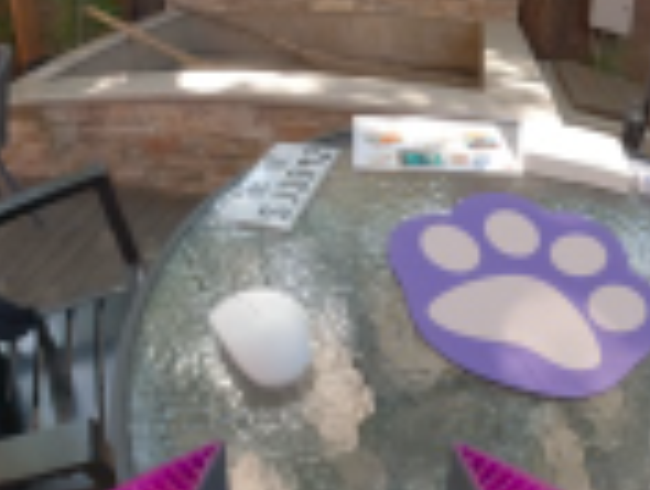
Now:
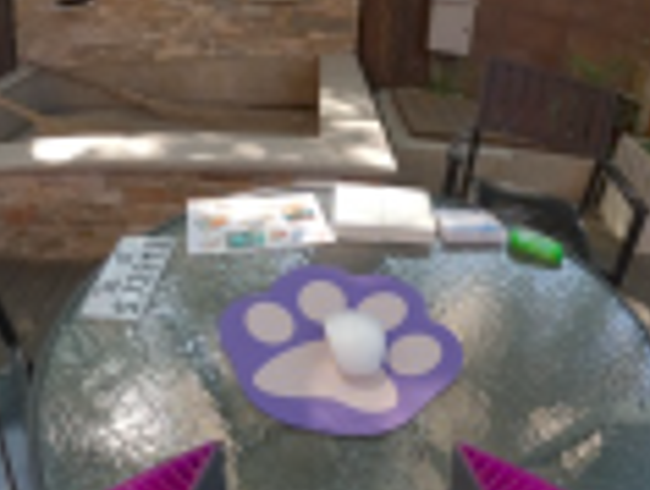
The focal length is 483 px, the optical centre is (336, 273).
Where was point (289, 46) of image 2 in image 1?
[449, 8]
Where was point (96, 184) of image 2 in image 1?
[245, 118]
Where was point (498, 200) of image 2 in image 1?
out of view
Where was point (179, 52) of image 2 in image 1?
[336, 4]
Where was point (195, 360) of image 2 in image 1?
[349, 287]
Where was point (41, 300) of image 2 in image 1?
[174, 232]
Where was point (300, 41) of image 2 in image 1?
[461, 3]
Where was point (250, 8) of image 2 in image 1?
out of view
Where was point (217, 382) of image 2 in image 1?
[375, 313]
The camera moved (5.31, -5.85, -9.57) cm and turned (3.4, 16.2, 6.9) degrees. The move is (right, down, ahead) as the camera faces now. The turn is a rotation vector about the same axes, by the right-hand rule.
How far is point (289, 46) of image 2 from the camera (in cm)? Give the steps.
Match in image 1: (449, 8)
Lens distortion: too large to triangulate
Depth by eye ~ 300.7 cm
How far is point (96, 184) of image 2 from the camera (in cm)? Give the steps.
Match in image 1: (245, 118)
Lens distortion: too large to triangulate
Depth by eye ~ 155.8 cm
